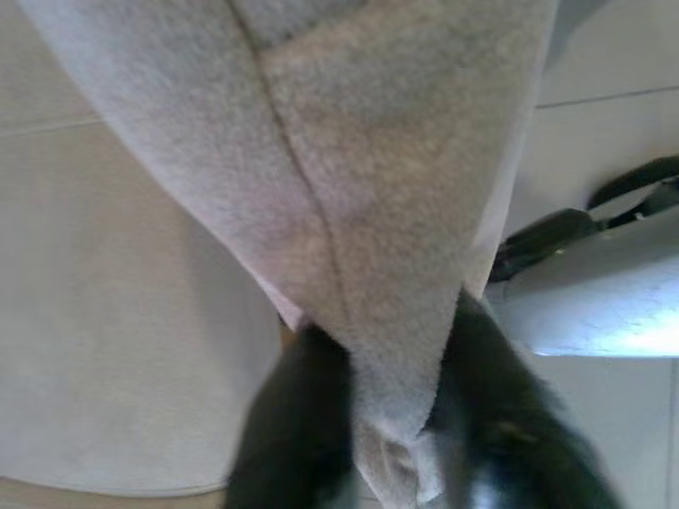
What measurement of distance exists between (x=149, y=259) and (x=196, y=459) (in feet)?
0.571

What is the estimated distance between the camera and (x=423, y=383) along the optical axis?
0.065 m

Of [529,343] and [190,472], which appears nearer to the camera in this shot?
[529,343]

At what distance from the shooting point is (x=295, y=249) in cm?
6.4

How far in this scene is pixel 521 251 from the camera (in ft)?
0.984

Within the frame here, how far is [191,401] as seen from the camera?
1.091 feet

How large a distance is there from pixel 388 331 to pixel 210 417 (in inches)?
12.57

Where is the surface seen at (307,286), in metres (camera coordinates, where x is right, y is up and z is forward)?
(-0.005, -0.004, 0.064)

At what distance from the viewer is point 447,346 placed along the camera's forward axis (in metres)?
0.062

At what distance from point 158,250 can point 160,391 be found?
0.115 m

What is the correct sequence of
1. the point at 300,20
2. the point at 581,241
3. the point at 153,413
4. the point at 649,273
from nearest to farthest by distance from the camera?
the point at 300,20 < the point at 649,273 < the point at 581,241 < the point at 153,413

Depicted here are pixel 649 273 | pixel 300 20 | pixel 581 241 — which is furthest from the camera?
pixel 581 241

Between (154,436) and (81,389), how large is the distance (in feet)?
0.229

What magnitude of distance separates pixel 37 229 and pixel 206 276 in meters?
0.129

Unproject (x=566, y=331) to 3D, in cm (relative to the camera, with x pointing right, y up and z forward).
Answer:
(13.7, -4.3, 25.8)

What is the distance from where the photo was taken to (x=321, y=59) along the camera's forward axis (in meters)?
0.054

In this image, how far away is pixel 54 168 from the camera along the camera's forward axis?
28.8cm

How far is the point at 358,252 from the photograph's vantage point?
6.0cm

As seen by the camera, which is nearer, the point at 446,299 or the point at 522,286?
the point at 446,299

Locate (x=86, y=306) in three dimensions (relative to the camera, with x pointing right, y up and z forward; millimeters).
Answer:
(-186, -34, 316)

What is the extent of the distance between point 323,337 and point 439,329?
0.017 metres

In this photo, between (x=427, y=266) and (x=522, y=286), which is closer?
(x=427, y=266)

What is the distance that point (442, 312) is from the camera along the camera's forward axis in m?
0.062
